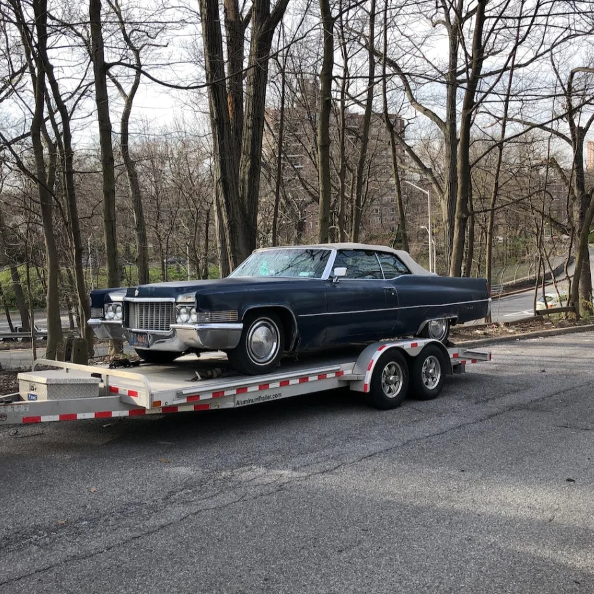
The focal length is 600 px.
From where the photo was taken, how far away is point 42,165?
16.4m

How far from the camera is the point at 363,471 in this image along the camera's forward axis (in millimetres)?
4918

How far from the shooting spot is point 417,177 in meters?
33.4

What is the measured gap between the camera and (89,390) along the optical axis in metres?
5.26

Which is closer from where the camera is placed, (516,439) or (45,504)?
(45,504)

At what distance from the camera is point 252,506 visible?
13.7 ft

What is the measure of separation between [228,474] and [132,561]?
151 centimetres

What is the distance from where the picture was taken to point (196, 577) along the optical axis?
3.21 meters

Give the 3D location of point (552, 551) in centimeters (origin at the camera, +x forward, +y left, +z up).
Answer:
(352, -149, -148)

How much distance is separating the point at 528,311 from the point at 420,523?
3215 centimetres

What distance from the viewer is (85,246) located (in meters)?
32.2

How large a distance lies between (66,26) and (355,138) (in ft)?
62.2

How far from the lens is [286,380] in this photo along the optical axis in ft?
20.3

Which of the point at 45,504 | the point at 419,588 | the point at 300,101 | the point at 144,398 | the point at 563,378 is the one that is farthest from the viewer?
the point at 300,101

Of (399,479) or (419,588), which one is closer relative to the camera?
(419,588)

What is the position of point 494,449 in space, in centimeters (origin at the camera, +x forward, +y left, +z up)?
(551, -181, -140)

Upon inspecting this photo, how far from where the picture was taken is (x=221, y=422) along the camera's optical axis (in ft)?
21.5

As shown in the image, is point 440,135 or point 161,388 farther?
point 440,135

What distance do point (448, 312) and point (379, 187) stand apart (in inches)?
1125

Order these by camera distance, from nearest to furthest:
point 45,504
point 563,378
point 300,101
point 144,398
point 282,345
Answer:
point 45,504
point 144,398
point 282,345
point 563,378
point 300,101

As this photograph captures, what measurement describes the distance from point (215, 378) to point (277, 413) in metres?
1.36

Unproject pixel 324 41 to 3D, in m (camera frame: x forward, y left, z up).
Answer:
(12.95, -0.59, 5.50)

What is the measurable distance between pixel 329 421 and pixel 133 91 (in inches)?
877
